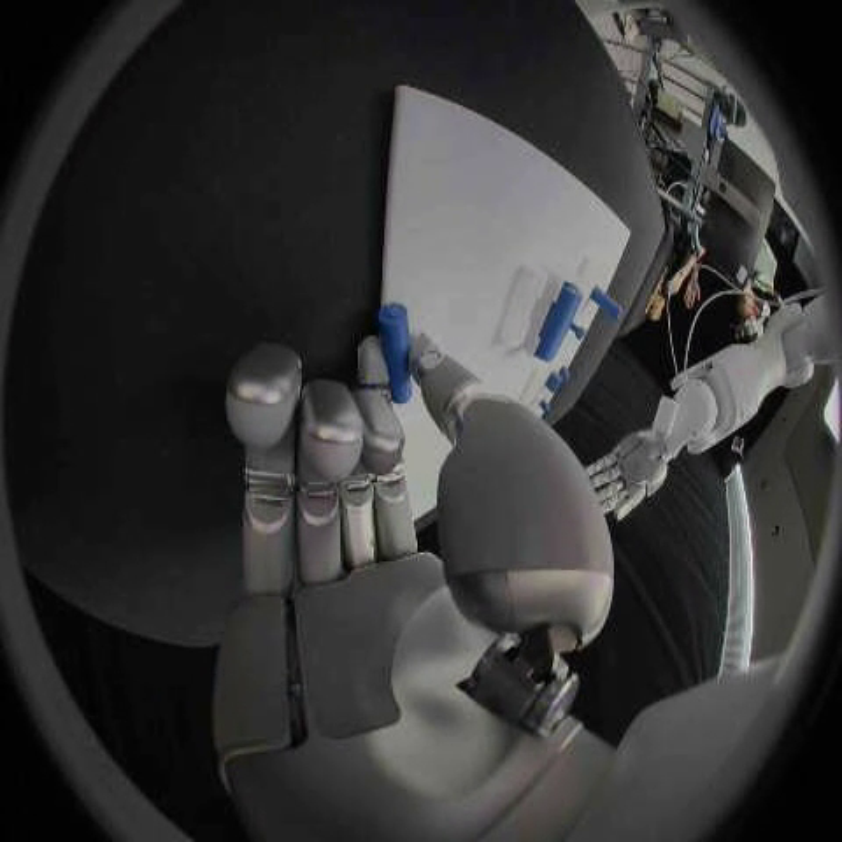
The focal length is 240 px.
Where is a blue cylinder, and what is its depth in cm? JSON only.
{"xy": [562, 311], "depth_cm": 17.6}
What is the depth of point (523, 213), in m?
0.128
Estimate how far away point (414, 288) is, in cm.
12.4
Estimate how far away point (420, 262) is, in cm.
11.5
